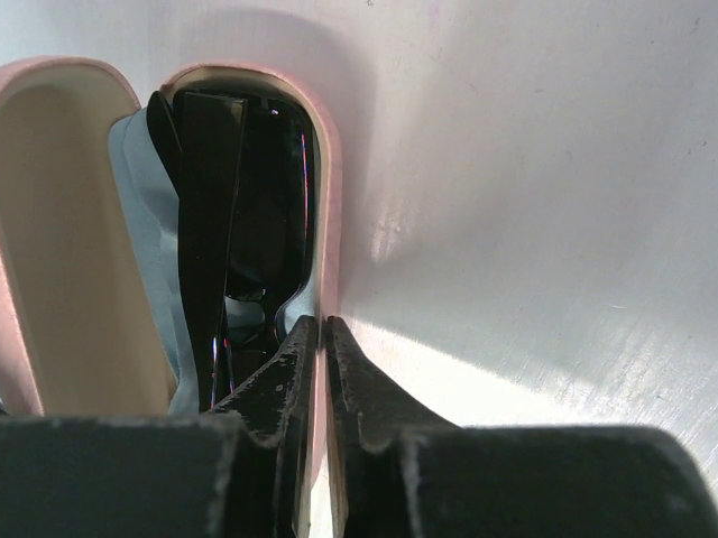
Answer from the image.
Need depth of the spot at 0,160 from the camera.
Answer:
9.6 centimeters
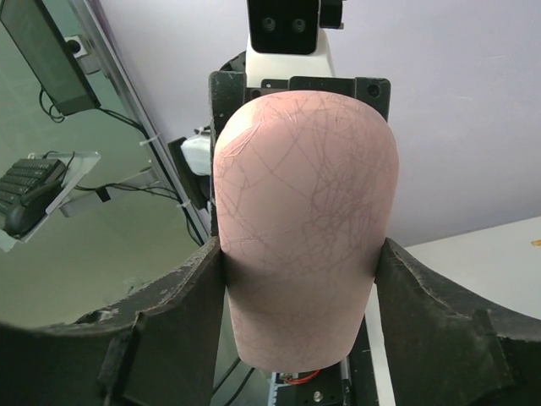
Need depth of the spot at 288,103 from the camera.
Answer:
10.6 centimeters
